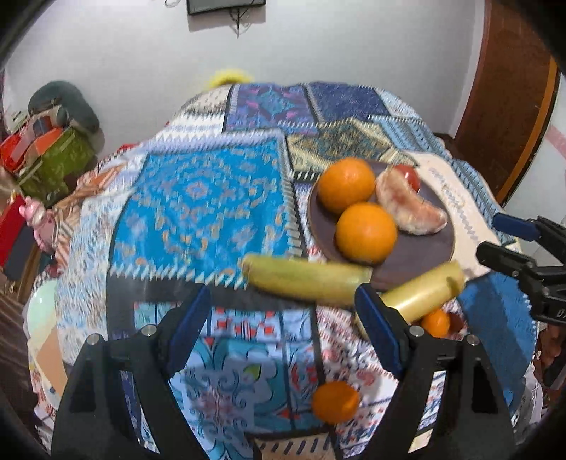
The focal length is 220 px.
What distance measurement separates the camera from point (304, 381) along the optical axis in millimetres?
147

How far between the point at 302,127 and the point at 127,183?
13.98 inches

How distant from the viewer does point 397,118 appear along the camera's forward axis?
45.1 cm

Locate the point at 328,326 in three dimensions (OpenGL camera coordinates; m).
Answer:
(0.039, -0.088, -0.176)

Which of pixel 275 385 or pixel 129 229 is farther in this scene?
pixel 129 229

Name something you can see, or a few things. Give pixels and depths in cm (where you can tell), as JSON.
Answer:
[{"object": "dark round plate", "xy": [417, 255], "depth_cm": 21.5}, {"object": "pale peeled fruit wedge", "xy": [407, 205], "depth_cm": 22.2}, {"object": "wooden door", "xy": [509, 106]}]

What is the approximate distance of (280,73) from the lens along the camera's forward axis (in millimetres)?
1042

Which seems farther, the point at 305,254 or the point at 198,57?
the point at 198,57

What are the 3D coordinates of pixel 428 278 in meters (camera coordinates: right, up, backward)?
(0.127, -0.045, -0.158)

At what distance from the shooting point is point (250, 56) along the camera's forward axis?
91.8 cm

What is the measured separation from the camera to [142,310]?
0.18m

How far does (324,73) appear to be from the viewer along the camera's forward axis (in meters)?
1.08

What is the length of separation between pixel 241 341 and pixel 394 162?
1.162 ft

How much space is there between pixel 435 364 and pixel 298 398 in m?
0.13

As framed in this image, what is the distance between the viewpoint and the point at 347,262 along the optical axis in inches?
8.18

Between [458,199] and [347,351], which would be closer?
[347,351]

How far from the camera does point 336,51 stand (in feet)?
3.15

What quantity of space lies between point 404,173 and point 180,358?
284 mm
